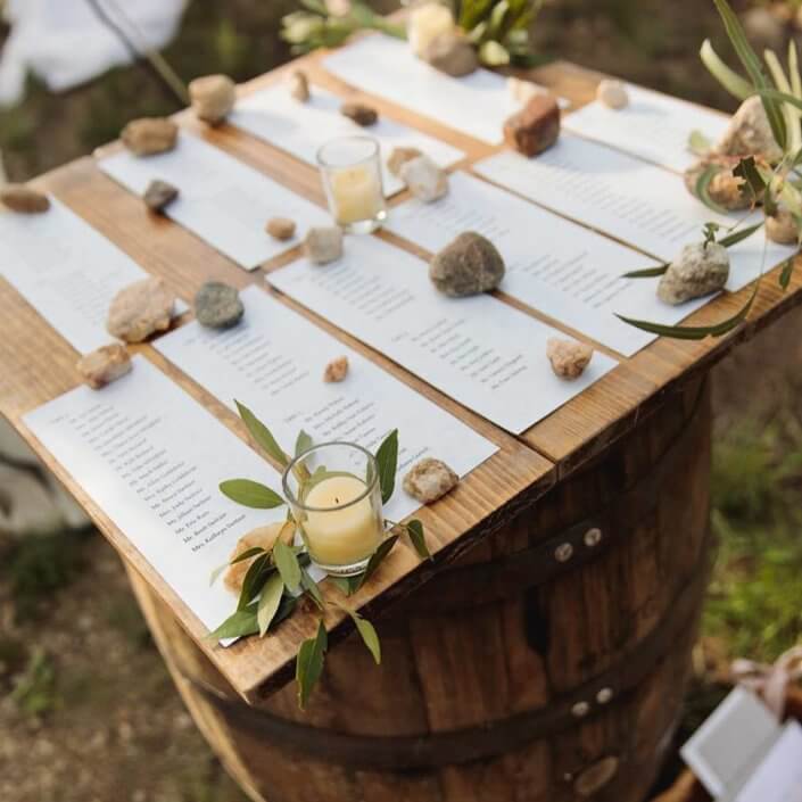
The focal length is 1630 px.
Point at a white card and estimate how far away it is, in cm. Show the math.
Location: (438, 332)
Opposite edges: (291, 264), (571, 397)
Size in pixels = √((571 - 291)² + (397 - 264)²) = 310 px
True size ≈ 19.6 cm
Depth = focal length · true size / size in pixels = 1630 · 19.6 / 310 = 103.1 cm
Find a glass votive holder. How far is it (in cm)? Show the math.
Location: (337, 505)
Opposite edges: (324, 443), (350, 576)
Size in pixels = √((350 - 324)² + (576 - 443)²) = 136 px
True size ≈ 7.3 cm
Depth = focal length · true size / size in pixels = 1630 · 7.3 / 136 = 87.5 cm
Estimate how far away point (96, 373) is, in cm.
102.0
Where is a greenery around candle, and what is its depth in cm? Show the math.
Location: (290, 563)
Opposite edges: (299, 704), (311, 438)
Size in pixels = √((311 - 299)² + (704 - 438)²) = 266 px
True size ≈ 14.2 cm
Depth = focal length · true size / size in pixels = 1630 · 14.2 / 266 = 87.0 cm
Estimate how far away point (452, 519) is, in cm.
90.0
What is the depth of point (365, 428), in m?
0.96
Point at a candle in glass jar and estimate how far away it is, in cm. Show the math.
Location: (340, 522)
Opposite edges: (336, 476), (346, 564)
Size in pixels = √((346 - 336)² + (564 - 476)²) = 89 px
True size ≈ 4.8 cm
Depth = focal length · true size / size in pixels = 1630 · 4.8 / 89 = 87.9 cm
